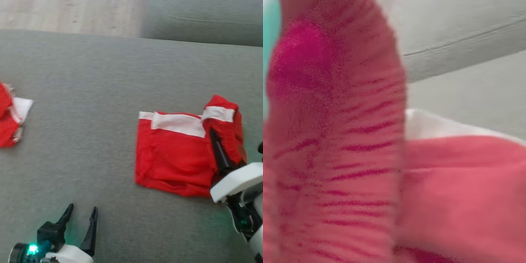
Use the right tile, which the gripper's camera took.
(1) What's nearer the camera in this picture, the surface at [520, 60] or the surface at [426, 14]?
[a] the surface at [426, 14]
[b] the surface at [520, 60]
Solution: [b]
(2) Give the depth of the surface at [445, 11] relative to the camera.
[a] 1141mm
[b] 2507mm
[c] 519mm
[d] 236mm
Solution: [c]
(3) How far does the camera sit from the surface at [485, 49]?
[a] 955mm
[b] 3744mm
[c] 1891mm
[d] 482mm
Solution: [d]
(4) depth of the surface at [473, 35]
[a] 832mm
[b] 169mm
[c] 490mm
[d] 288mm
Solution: [c]
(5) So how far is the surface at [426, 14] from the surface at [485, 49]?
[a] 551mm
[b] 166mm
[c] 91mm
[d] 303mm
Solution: [c]
